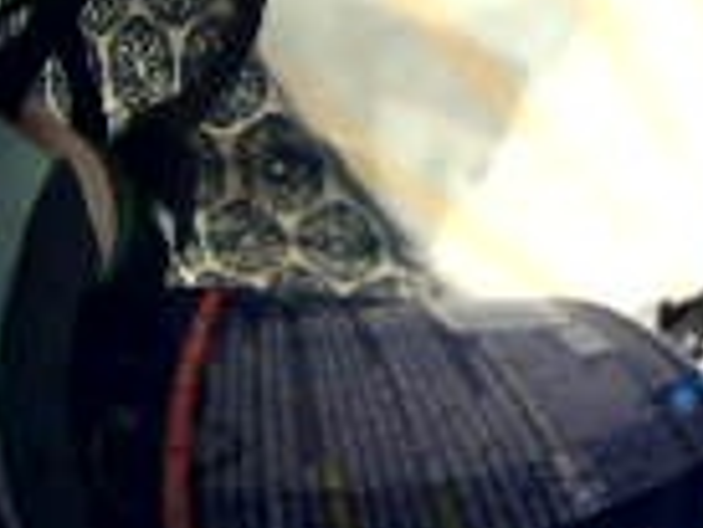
Q1. What's the distance from my viewpoint to the point at (418, 17)? [centimetres]
A1. Approx. 15 centimetres

Q2. distance from camera to the point at (356, 212)? [centimetres]
A2. Approx. 18 centimetres

Q3. Along the viewing direction, how far away is the point at (572, 38)? [centimetres]
A3. Approx. 14 centimetres

Q4. Judge whether the point at (438, 197) lies more than 30 centimetres away from the camera. Yes or no?
A4. No

Q5. Estimate the camera's range to the point at (351, 17). [centimetres]
A5. Approx. 15 centimetres

